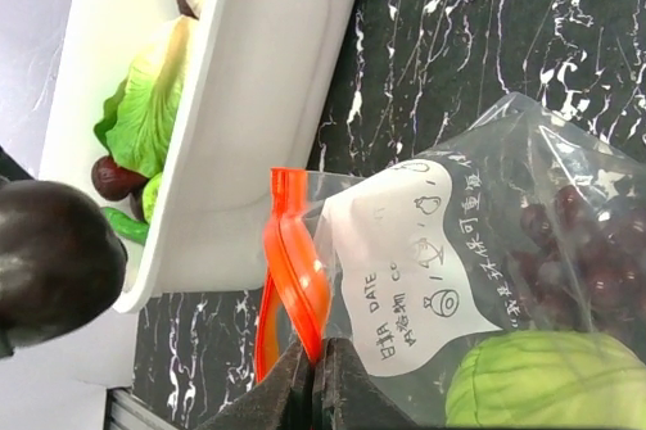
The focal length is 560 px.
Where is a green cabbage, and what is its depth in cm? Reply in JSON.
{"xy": [132, 131], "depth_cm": 58.5}
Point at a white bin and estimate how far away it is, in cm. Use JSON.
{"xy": [276, 13], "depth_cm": 41.7}
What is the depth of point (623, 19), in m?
0.321
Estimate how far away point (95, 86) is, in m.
0.608
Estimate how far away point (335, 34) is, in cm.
47.2
